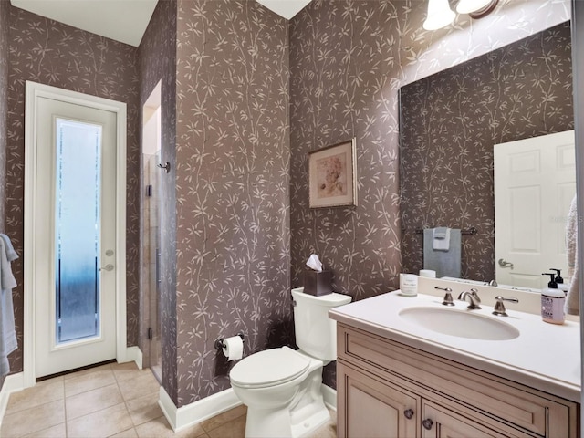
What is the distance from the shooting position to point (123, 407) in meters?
1.89

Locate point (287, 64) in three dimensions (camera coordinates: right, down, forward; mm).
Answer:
(-33, -1259, 2281)

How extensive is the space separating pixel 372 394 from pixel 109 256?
2458mm

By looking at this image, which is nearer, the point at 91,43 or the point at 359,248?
the point at 359,248

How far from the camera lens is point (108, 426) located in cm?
171

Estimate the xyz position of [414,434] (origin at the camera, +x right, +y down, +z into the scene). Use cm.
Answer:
(40, 71, 92)

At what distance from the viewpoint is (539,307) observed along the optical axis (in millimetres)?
1070

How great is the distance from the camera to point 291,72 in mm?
2262

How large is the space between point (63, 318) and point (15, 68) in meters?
1.99

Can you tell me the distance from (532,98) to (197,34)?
1838mm

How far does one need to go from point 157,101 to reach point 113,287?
1.69 meters

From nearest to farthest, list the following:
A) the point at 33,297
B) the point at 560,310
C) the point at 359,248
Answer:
1. the point at 560,310
2. the point at 359,248
3. the point at 33,297

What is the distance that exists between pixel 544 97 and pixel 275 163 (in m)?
1.55

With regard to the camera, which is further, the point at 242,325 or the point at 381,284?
the point at 242,325

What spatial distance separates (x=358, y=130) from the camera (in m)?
1.75

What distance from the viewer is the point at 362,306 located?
4.14 ft

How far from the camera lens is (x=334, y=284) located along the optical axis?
6.20ft

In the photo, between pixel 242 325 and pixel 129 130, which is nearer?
pixel 242 325

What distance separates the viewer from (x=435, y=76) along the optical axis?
1.41 meters

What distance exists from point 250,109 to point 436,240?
151 cm

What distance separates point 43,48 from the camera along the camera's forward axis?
7.39 ft

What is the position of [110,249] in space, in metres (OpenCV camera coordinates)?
(-1.63, 0.28, 2.53)

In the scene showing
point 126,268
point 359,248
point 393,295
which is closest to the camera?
point 393,295
